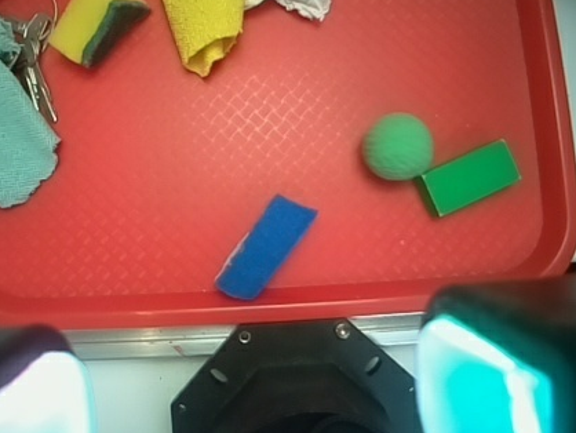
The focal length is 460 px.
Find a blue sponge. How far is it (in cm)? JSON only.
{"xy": [266, 247], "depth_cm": 28.4}
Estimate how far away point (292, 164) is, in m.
0.31
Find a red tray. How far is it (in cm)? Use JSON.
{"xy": [185, 255], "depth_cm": 30.1}
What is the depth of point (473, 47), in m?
0.32
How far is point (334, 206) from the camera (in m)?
0.31
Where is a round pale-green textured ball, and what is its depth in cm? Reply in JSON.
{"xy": [396, 146], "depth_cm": 28.4}
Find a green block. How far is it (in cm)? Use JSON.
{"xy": [467, 177], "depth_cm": 29.4}
